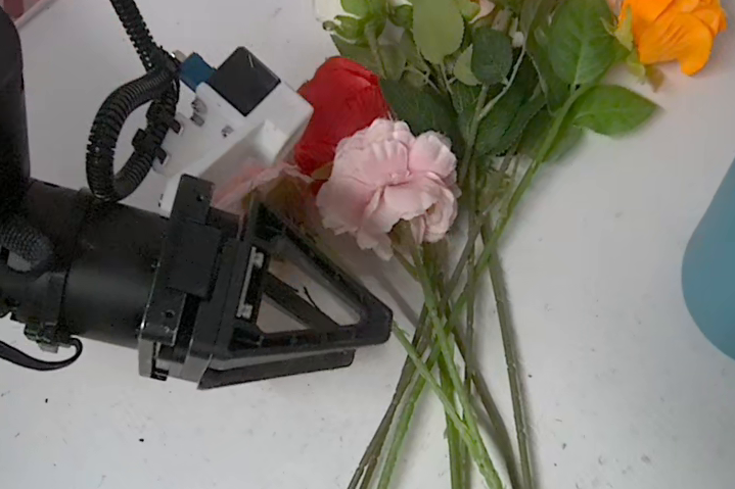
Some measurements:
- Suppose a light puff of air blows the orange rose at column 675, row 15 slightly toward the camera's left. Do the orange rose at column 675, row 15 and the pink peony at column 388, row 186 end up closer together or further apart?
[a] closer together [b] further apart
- a
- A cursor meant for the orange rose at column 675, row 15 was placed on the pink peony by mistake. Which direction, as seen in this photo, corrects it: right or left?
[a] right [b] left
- a
